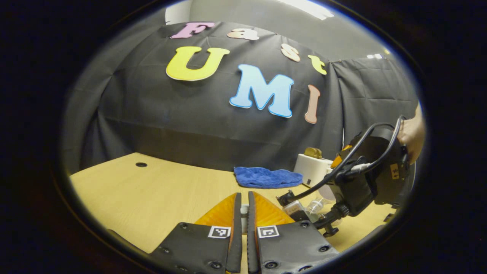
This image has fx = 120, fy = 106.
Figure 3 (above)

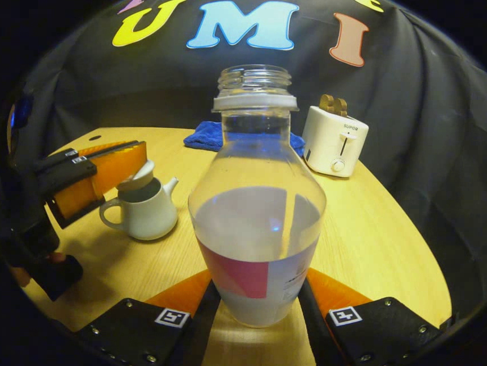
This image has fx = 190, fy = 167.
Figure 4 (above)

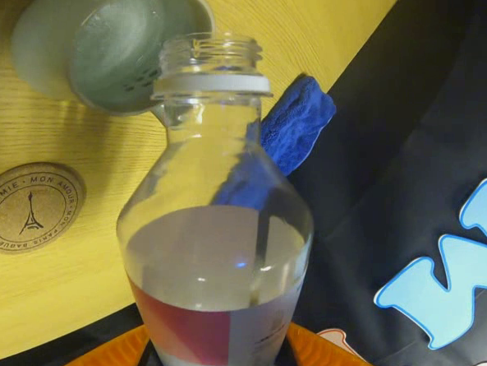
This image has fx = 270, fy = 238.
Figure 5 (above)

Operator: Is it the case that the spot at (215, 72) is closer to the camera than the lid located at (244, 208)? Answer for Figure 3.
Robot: no
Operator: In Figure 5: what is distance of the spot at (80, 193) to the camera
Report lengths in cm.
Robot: 21.2 cm
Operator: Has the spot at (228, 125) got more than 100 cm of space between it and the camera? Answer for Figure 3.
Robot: no
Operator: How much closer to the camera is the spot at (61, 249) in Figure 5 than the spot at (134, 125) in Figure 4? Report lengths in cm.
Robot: 36.0 cm
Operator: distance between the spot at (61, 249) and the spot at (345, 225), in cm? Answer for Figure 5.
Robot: 46.5 cm
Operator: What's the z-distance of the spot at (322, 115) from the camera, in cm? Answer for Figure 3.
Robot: 84.1 cm
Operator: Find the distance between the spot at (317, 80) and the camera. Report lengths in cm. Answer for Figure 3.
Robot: 81.7 cm
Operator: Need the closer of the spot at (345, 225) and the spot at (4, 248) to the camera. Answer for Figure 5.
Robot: the spot at (4, 248)
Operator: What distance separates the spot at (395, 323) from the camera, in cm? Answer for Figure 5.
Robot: 42.0 cm
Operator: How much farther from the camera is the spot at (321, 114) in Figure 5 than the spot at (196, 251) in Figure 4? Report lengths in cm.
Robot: 23.6 cm
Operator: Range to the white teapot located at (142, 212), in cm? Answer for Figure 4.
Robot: 19.1 cm
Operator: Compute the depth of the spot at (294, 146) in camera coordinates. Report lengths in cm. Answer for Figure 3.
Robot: 75.8 cm
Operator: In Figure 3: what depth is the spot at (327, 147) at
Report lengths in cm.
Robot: 84.8 cm
